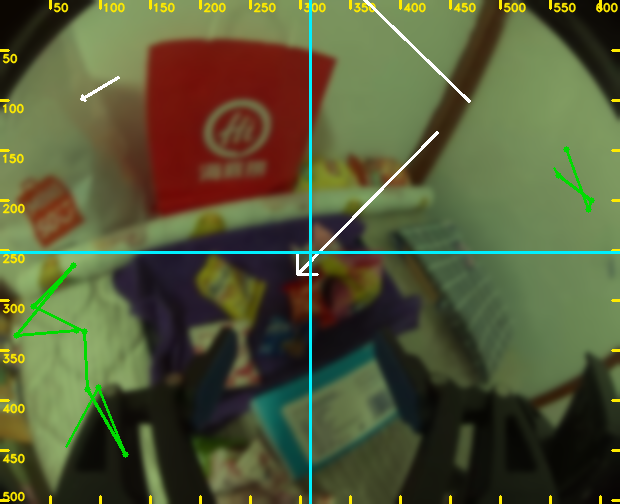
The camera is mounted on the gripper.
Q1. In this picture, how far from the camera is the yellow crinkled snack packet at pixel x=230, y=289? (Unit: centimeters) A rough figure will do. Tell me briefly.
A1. Approximately 25 centimeters.

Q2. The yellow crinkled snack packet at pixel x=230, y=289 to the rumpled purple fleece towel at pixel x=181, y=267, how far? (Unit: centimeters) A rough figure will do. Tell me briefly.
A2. Just about 9 centimeters.

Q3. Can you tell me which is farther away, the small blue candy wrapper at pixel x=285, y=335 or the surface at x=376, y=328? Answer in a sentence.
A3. That's the surface at x=376, y=328.

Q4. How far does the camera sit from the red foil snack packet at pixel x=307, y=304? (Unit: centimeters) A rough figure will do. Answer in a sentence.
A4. It's 28 centimeters away.

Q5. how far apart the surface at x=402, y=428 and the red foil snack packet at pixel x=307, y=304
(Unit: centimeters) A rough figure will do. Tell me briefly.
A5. Just about 21 centimeters.

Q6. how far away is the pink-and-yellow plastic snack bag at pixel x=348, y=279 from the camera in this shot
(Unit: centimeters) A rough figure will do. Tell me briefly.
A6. 28 centimeters from the camera.

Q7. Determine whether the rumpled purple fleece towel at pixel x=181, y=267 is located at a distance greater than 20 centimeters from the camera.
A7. yes

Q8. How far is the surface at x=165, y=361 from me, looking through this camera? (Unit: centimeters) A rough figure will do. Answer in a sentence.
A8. I'd say 20 centimeters.

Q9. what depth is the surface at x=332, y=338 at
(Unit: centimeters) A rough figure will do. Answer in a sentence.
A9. The surface at x=332, y=338 sits about 29 centimeters away.

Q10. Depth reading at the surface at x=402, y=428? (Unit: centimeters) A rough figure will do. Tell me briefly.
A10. 24 centimeters from the camera.

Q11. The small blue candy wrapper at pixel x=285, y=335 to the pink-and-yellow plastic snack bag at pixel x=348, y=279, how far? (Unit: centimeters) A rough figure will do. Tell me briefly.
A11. Straight line: 10 centimeters.

